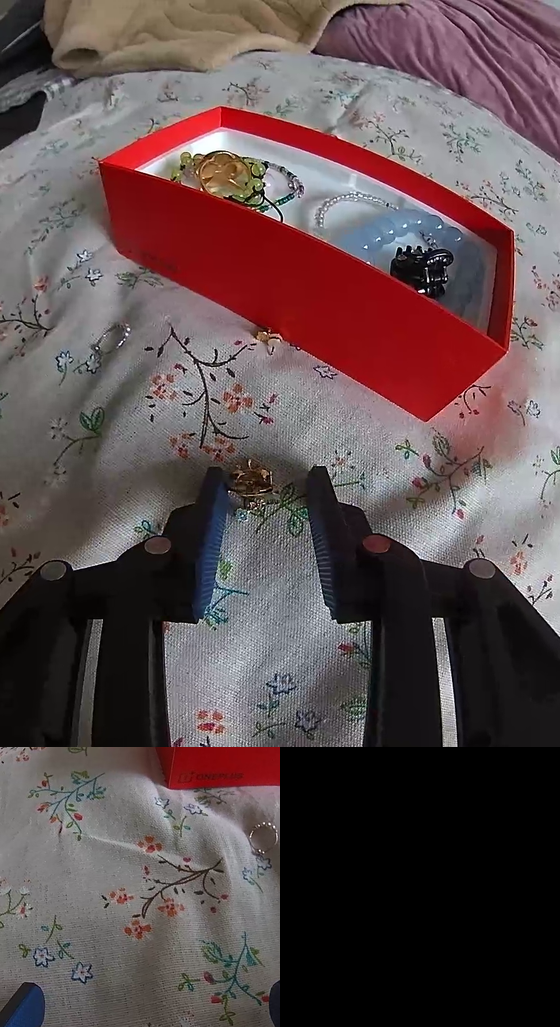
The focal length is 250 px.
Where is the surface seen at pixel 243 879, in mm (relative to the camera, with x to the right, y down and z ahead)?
(53, -4, 145)

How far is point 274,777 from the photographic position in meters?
0.170

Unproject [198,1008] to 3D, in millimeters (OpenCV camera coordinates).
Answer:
(24, 51, 115)

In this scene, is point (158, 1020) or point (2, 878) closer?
point (158, 1020)

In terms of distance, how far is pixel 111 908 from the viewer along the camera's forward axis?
136 mm

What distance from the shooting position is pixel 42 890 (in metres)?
0.140

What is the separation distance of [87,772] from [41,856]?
61 mm

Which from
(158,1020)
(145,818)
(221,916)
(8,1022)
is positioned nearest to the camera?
(8,1022)

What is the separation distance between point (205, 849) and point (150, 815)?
34 millimetres

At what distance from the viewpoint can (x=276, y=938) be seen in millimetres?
132

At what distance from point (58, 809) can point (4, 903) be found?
0.060 m

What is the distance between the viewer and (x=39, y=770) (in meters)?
0.174

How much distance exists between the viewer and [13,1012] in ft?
0.283

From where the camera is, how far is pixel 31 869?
0.476 feet

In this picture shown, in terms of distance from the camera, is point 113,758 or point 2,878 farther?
point 113,758

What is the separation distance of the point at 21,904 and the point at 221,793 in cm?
12.9

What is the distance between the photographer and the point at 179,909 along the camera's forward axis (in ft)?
0.446

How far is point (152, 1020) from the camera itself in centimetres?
11.3

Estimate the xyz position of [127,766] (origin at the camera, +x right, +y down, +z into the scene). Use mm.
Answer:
(-9, -74, 172)

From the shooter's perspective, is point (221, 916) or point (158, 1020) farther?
point (221, 916)

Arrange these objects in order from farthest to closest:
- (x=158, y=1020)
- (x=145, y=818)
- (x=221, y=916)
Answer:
(x=145, y=818) > (x=221, y=916) > (x=158, y=1020)

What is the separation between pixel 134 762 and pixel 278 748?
0.089 meters

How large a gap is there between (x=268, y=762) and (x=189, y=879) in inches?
3.61
